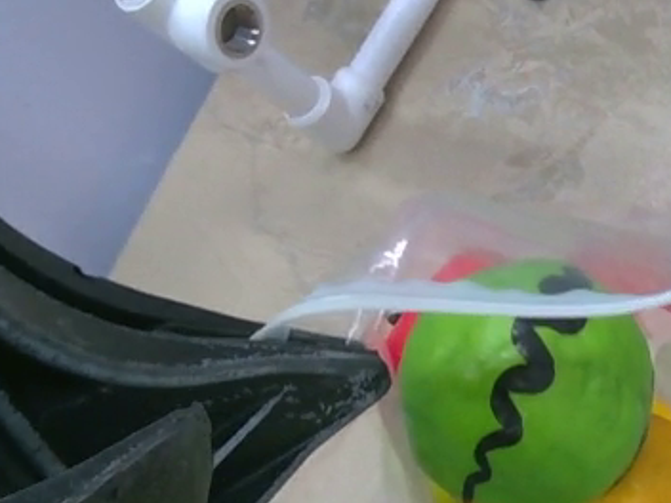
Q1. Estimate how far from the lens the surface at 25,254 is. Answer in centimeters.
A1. Roughly 17.9 cm from the viewpoint.

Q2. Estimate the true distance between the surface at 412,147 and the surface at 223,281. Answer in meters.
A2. Somewhere around 0.155 m.

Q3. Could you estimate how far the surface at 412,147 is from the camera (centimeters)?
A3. The surface at 412,147 sits about 50.8 cm away.

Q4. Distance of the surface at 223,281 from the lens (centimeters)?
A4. Depth: 56.2 cm.

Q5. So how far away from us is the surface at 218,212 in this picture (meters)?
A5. Its depth is about 0.587 m.

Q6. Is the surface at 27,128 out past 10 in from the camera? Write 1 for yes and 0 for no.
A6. 1

